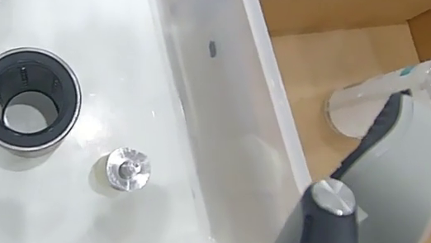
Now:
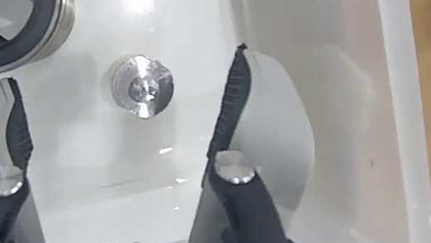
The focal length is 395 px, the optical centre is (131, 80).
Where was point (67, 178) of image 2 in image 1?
out of view
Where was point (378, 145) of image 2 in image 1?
[286, 194]
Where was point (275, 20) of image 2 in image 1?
[214, 123]
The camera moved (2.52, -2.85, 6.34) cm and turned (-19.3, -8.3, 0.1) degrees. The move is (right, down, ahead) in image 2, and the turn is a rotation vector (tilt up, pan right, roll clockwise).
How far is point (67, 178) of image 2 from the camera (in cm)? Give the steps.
Match in image 1: out of view, so can't triangulate
Estimated depth ~ 20.6 cm
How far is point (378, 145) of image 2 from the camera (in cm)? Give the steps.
Match in image 1: (286, 194)
Lens distortion: too large to triangulate
Estimated depth ~ 12.1 cm
